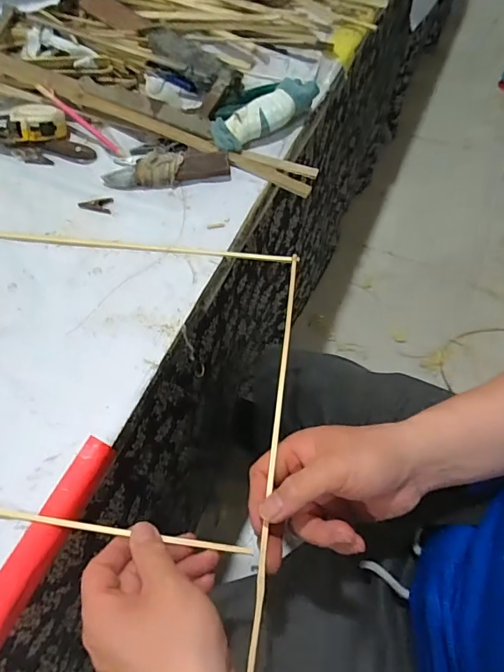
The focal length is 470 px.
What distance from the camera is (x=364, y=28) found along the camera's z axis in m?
0.755

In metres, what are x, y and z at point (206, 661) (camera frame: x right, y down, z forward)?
(-0.026, 0.181, 0.264)

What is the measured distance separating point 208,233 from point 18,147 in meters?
0.298

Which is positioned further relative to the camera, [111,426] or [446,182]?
[446,182]

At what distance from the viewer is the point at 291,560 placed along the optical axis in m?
0.482

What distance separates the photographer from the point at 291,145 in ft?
1.988

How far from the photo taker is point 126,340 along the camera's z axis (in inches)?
17.20

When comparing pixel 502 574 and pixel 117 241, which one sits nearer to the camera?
pixel 502 574

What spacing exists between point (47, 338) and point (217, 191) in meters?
0.254

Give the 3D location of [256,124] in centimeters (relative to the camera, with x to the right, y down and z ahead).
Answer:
(0.5, -25.9, 56.6)

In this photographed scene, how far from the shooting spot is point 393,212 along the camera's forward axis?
1.624 metres

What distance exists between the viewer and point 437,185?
68.07 inches

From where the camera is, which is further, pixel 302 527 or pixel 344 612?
pixel 344 612

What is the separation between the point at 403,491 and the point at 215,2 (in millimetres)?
752

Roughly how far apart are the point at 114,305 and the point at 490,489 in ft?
1.219

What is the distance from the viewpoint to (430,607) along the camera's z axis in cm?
38.7

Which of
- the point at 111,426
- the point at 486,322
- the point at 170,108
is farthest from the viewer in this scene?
the point at 486,322

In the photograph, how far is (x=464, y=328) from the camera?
1385 mm

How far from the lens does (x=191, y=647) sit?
267mm

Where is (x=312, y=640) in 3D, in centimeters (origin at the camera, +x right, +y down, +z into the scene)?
(5.5, 27.7, 43.5)

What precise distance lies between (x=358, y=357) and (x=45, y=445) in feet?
3.389

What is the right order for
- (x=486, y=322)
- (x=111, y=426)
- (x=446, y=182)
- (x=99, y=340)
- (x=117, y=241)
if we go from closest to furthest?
1. (x=111, y=426)
2. (x=99, y=340)
3. (x=117, y=241)
4. (x=486, y=322)
5. (x=446, y=182)

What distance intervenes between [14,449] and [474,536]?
1.263 ft
